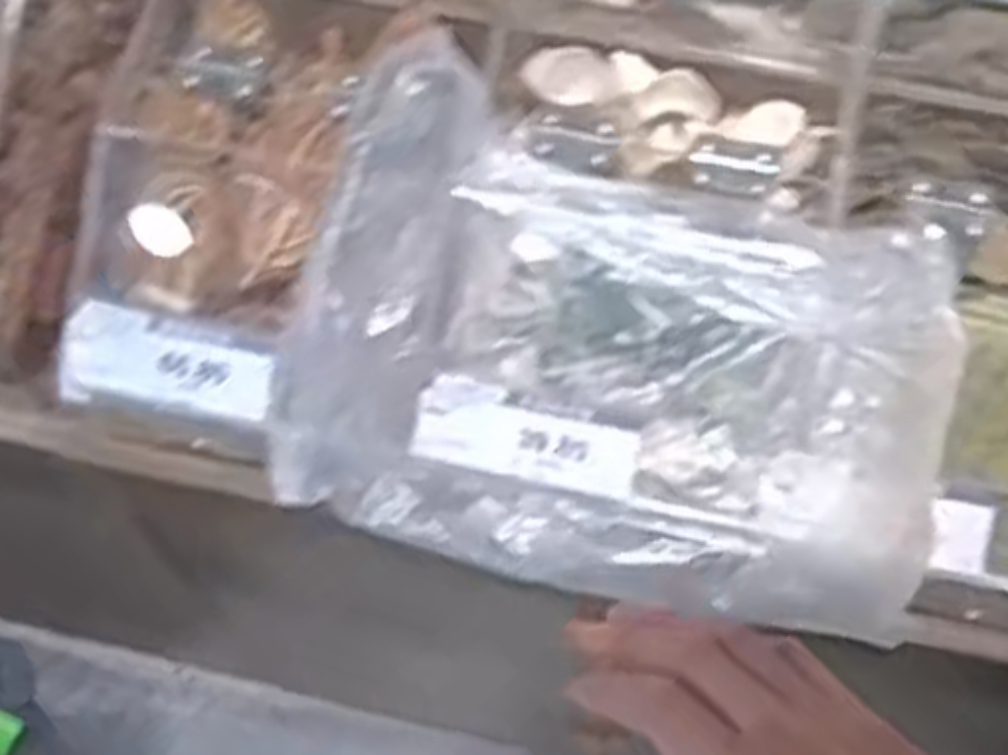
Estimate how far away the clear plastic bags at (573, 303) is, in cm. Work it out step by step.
Endpoints: (306, 263), (940, 469)
Real size ≈ 29.0 cm
Size in pixels = √((940 − 306)² + (469 − 263)²) = 667 px
Focal length ≈ 1520 px
Depth = focal length × real size / size in pixels = 1520 × 29.0 / 667 = 66.1 cm
